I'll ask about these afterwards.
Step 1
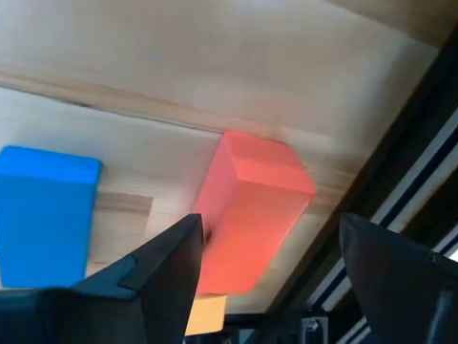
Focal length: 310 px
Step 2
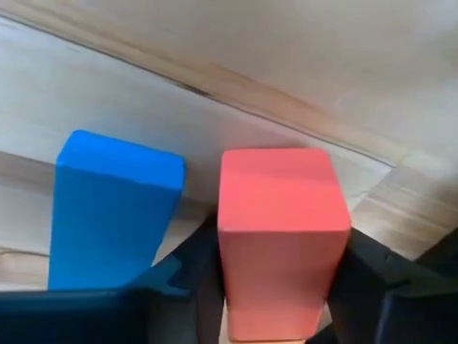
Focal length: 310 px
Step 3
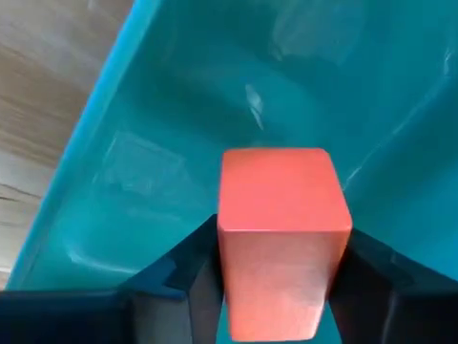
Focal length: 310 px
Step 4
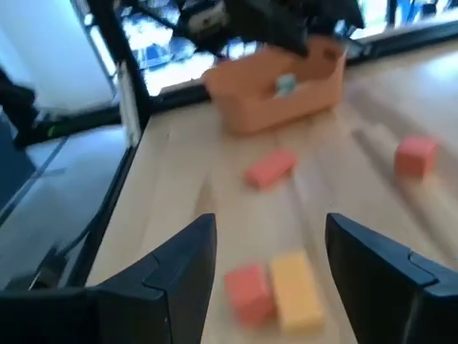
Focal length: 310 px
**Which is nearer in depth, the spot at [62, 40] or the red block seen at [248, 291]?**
the red block seen at [248, 291]

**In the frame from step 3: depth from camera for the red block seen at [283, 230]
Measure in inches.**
2.9 inches

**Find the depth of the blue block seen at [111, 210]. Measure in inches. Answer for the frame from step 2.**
3.3 inches

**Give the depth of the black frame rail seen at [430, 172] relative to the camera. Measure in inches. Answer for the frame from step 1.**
4.7 inches

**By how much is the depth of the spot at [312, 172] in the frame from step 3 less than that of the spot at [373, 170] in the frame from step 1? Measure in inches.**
1.8 inches

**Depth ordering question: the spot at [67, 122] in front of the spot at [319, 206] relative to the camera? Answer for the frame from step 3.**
nope

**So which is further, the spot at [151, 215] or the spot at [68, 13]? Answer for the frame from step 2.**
the spot at [151, 215]

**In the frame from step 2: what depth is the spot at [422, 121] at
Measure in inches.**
3.5 inches

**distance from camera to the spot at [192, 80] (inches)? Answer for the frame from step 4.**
26.7 inches

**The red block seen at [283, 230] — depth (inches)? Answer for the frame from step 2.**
2.8 inches

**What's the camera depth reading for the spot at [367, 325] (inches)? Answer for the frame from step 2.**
2.6 inches

